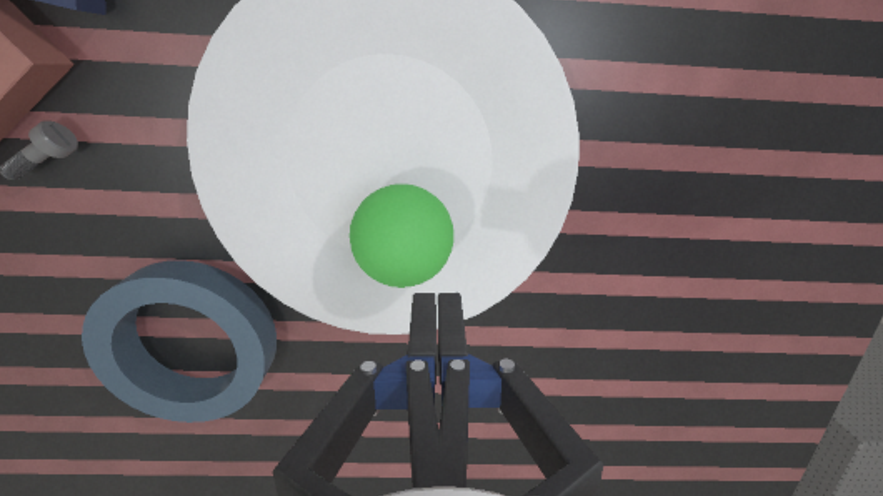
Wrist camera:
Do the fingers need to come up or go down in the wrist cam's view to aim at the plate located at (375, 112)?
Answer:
up
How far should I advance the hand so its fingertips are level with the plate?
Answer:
9.5 centimeters
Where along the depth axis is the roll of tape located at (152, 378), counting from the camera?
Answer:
28.5 centimeters
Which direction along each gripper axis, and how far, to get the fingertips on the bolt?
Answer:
left 20.6 centimeters, up 5.2 centimeters, forward 7.7 centimeters
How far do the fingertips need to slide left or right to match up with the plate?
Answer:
left 3.3 centimeters
